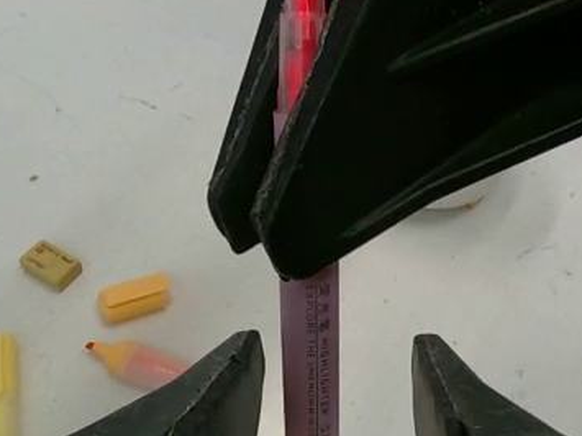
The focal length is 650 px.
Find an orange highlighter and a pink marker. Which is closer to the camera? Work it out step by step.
Orange highlighter: pixel (138, 366), depth ≈ 39.1 cm
Pink marker: pixel (310, 322), depth ≈ 11.8 cm
Comparison: 11.8 < 39.1
Closer: pink marker
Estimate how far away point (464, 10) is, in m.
0.10
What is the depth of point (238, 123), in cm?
11.2
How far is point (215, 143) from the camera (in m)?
0.52
